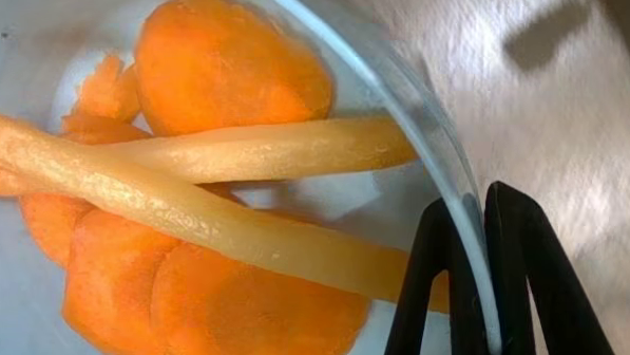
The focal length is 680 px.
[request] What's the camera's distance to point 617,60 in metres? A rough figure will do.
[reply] Roughly 0.55 m from the viewpoint.
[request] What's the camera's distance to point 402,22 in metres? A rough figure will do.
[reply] Roughly 0.58 m from the viewpoint.
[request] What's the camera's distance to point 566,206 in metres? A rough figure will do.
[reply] Roughly 0.56 m from the viewpoint.
